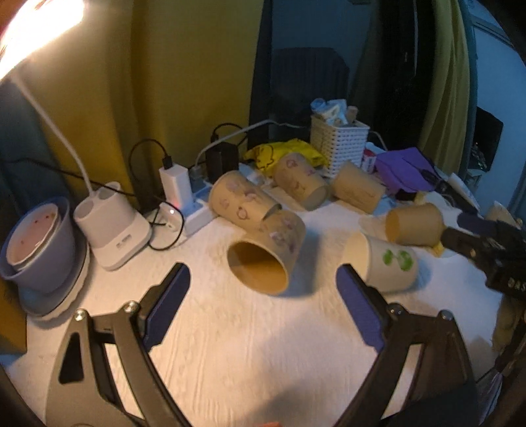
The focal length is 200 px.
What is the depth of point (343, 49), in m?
0.465
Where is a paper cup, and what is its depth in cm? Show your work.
Position in the image: (295, 175)
Edge pixels: (279, 159), (322, 202)
Size in the image = √((322 − 279)² + (202 − 159)²) = 61 px
Actual size ≈ 10.0 cm
Depth = focal length × actual size ÷ size in the image = 200 × 10.0 ÷ 61 = 32.8 cm
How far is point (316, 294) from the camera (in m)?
0.210
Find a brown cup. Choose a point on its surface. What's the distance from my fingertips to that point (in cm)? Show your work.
Where the fingertips would meet: at (261, 265), depth ≈ 13.1 cm
Brown cup: at (234, 197), depth ≈ 25.9 cm
Forward = object depth − fingertip depth = 25.9 − 13.1 = 12.8 cm
Right of the fingertips ≈ -3.5 cm
Down from the fingertips ≈ -5.4 cm
Distance = √(forward² + right² + down²) = √(12.8² + (-3.5)² + (-5.4)²) = 14.3 cm
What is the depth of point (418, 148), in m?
0.745
